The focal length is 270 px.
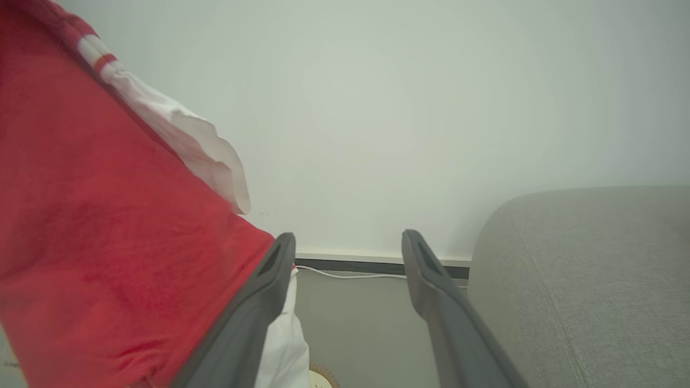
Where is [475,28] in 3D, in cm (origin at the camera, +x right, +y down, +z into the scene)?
(23.1, -32.2, 45.0)

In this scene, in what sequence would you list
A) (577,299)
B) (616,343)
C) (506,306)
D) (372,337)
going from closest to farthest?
(616,343)
(577,299)
(506,306)
(372,337)

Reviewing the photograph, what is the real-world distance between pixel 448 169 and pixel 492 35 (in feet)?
0.858

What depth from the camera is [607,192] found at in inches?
15.06

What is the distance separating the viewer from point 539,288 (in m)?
0.290

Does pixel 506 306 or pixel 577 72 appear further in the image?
pixel 577 72

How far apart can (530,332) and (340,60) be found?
54.7cm

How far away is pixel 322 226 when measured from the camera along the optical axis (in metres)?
0.793

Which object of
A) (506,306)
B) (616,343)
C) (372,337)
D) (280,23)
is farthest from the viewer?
(372,337)

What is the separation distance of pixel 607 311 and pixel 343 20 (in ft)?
1.899

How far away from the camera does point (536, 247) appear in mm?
336

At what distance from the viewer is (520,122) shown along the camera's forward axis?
0.513m

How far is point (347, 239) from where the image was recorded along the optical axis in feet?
2.613

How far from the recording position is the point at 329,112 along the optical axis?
0.599m

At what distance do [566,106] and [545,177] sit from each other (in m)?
0.147

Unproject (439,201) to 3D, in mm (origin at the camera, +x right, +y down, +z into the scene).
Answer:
(238, -29, 653)

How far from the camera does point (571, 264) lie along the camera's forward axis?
0.287m

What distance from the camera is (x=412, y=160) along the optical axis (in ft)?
2.010

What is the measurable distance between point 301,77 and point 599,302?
0.604 metres

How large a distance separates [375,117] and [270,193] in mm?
372

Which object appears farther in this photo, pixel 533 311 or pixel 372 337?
pixel 372 337

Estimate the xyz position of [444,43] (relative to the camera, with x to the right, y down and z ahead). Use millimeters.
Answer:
(185, -308, 474)

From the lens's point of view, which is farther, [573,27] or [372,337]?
[372,337]
